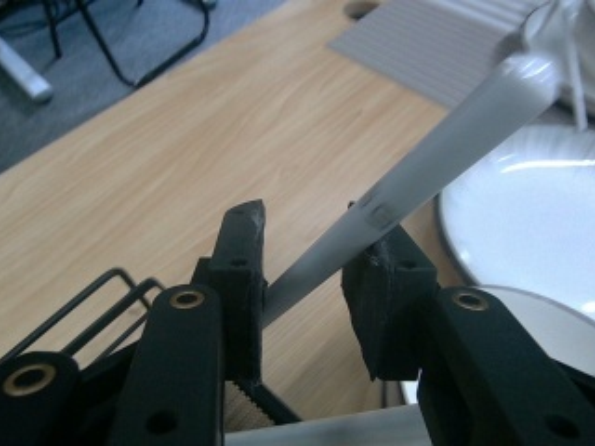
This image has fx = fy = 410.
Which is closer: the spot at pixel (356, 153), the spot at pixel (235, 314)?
That would be the spot at pixel (235, 314).
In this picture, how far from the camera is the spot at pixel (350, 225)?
0.083 m, roughly.
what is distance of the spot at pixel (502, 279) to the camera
The camera is 0.281 m from the spot at pixel (502, 279).
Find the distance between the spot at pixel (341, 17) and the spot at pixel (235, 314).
Roughly 0.480 m.
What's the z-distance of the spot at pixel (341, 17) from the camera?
About 0.478 m from the camera.
